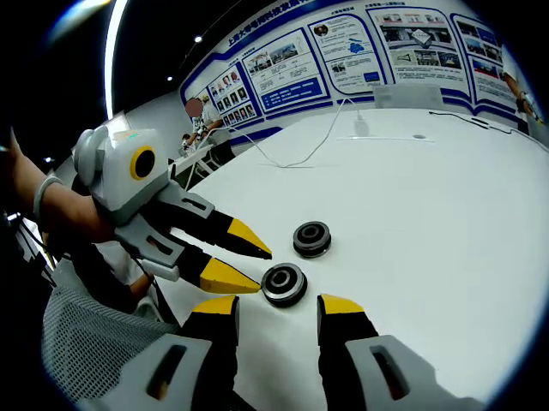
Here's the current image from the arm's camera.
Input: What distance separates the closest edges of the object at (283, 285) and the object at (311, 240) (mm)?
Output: 23
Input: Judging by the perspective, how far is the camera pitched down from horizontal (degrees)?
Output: 30
